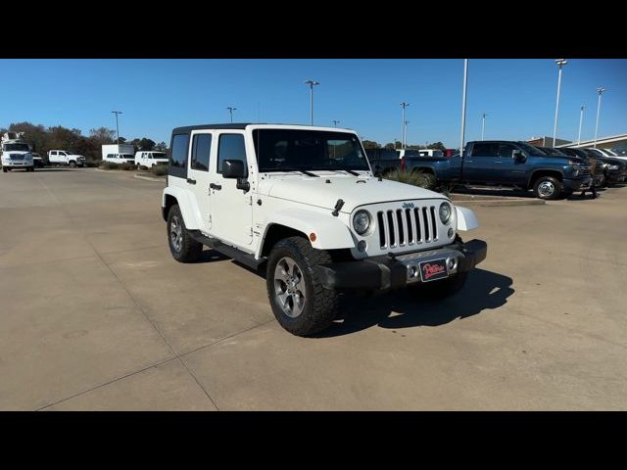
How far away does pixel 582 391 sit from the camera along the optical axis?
3.02 metres

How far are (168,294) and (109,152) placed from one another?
5226cm

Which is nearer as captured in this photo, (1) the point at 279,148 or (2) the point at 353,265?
(2) the point at 353,265

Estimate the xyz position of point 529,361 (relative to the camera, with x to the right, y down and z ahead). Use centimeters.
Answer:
(172, 101, 345)

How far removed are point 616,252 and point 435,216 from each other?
4972 mm

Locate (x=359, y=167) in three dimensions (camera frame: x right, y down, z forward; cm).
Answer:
(55, -81, 524)

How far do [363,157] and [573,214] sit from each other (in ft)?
27.7

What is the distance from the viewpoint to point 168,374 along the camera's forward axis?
321 centimetres

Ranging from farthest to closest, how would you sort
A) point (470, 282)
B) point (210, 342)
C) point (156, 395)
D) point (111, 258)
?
point (111, 258) > point (470, 282) > point (210, 342) > point (156, 395)

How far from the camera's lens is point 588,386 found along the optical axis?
3084mm

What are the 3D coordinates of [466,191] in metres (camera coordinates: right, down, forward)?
(5.96, -1.70, 16.83)

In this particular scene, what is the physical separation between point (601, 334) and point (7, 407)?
4.75 metres

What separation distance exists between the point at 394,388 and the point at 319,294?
3.04 ft

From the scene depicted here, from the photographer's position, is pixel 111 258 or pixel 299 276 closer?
pixel 299 276

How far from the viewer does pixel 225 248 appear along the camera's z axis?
17.1ft

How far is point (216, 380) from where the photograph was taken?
3125 millimetres

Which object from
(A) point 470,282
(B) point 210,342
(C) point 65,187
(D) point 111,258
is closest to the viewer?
(B) point 210,342

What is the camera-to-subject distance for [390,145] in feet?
261

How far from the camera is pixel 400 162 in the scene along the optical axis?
50.6 ft

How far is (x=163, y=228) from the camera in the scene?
30.5 feet

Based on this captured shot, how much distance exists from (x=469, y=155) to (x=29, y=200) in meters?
14.9

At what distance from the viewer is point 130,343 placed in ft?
12.2
